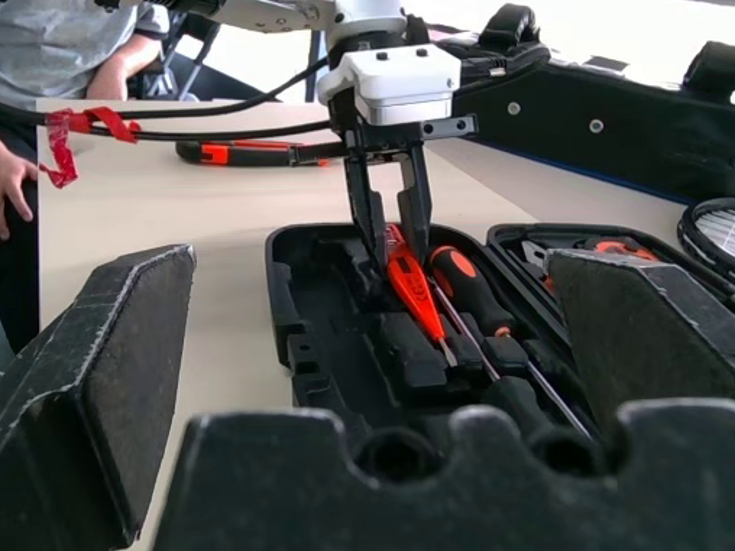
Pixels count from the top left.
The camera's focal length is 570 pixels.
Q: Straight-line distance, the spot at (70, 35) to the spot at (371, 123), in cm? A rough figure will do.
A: About 95 centimetres, straight-line.
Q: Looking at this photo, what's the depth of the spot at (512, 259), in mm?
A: 345 millimetres or so.
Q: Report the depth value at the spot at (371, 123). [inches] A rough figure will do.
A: Depth: 11 inches.
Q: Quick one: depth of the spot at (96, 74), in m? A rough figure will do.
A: Roughly 1.06 metres.
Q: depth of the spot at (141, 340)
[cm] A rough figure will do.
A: Depth: 7 centimetres.
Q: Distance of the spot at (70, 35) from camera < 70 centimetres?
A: no
